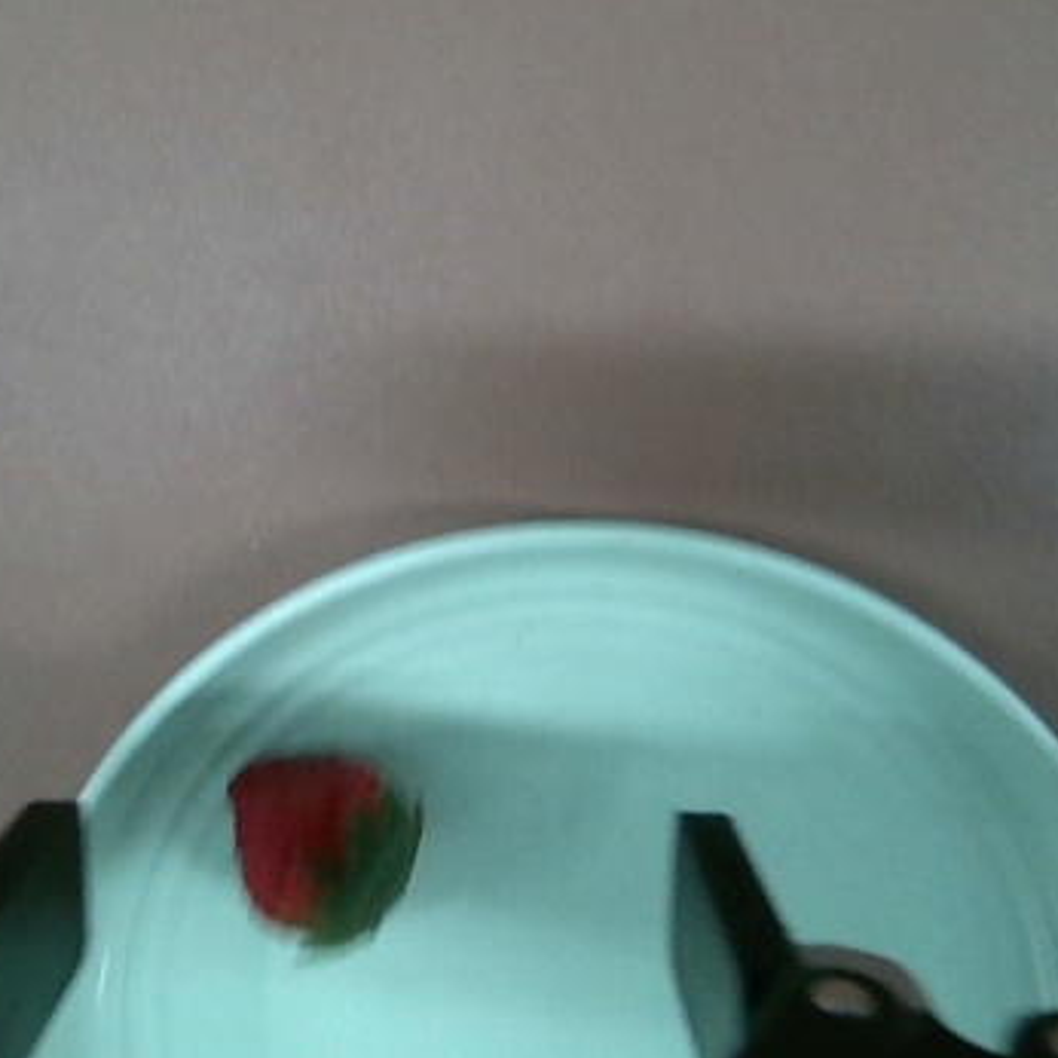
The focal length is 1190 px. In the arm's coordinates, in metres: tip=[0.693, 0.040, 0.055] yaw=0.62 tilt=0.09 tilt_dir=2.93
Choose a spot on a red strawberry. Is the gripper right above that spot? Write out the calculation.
Red strawberry: at (322, 848)
Spot straight below the gripper: (408, 797)
Error right in the picture ≈ -0.015 m
Error up in the picture ≈ -0.007 m
Picture right, in the arm's axes = (cos(yaw), sin(yaw)) = (cos(0.62), sin(0.62)) = (0.814, 0.581)
Picture up, in the arm's axes = (-sin(yaw), cos(yaw)) = (-0.581, 0.814)
Move = error right × picture right + error up × picture up = -0.015 × (0.814, 0.581) + (-0.007) × (-0.581, 0.814) = (-0.008, -0.014) m
Target = tip + move = (0.693, 0.040) + (-0.008, -0.014) = (0.685, 0.026) m
Distance to move = √((-0.008)² + (-0.014)²) = 0.016 m
Lined up (within 0.02 m)? 0.016 < 0.02, so yes
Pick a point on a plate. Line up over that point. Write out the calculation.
Plate: at (842, 707)
Spot straight below the gripper: (408, 797)
Error right in the picture ≈ 0.075 m
Error up in the picture ≈ 0.014 m
Picture right, in the arm's axes = (cos(yaw), sin(yaw)) = (cos(0.62), sin(0.62)) = (0.814, 0.581)
Picture up, in the arm's axes = (-sin(yaw), cos(yaw)) = (-0.581, 0.814)
Move = error right × picture right + error up × picture up = 0.075 × (0.814, 0.581) + 0.014 × (-0.581, 0.814) = (0.053, 0.055) m
Target = tip + move = (0.693, 0.040) + (0.053, 0.055) = (0.746, 0.095) m
Distance to move = √(0.053² + 0.055²) = 0.076 m
Already lined up (within 0.02 m)? 0.076 ≥ 0.02, so no
